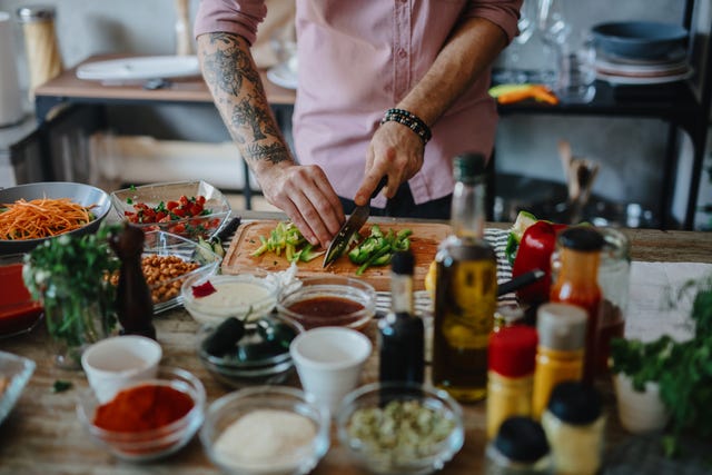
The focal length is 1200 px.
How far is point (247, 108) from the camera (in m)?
1.938
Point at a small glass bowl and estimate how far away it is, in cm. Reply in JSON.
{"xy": [148, 437], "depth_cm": 129.4}
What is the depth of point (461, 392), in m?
1.405
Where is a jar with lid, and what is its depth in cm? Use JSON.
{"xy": [581, 283], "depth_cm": 136.7}
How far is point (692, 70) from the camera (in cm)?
284.9
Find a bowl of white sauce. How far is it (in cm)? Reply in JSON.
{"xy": [228, 297], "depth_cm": 158.6}
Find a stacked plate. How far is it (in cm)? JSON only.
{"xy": [641, 52], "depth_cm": 279.1}
